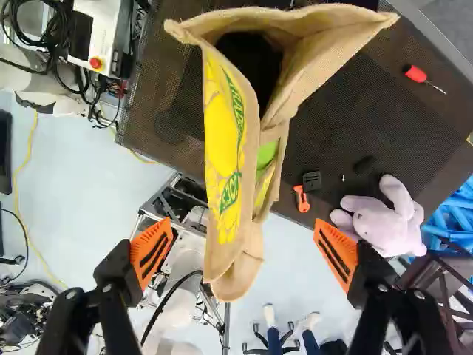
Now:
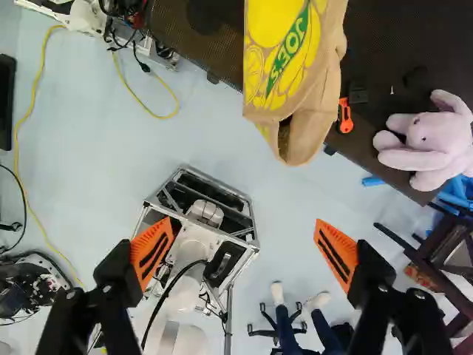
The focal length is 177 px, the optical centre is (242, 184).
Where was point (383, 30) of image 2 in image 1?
[332, 131]
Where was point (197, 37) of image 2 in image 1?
[166, 146]
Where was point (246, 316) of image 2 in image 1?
[241, 335]
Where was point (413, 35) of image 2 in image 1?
[361, 132]
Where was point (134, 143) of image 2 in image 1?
[126, 185]
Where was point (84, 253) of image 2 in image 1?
[83, 282]
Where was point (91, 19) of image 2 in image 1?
[75, 108]
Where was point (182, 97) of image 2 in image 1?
hidden
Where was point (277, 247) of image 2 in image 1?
[266, 273]
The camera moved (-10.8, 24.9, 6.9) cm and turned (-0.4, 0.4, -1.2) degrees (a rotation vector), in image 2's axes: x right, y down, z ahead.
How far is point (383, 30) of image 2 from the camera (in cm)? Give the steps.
Match in image 1: (332, 131)
Lens distortion: too large to triangulate
Estimated depth: about 44.3 cm
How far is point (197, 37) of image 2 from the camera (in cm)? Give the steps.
Match in image 1: (166, 146)
Lens distortion: small
Corrected for the turn = (166, 146) rotated by (0.4, -0.4, 1.2) degrees = (165, 143)
Disparity in y = 143 - 37 = 106 px
Pixels from centre = 143 - 184 = -41 px
Depth = (focal length * move down - pixels from centre * move ahead) / disparity = (177 * 24.9 - (-41) * 6.9) / 106 = (4407.3 - (-282.9)) / 106 = 4690.2 / 106 = 44.2 cm
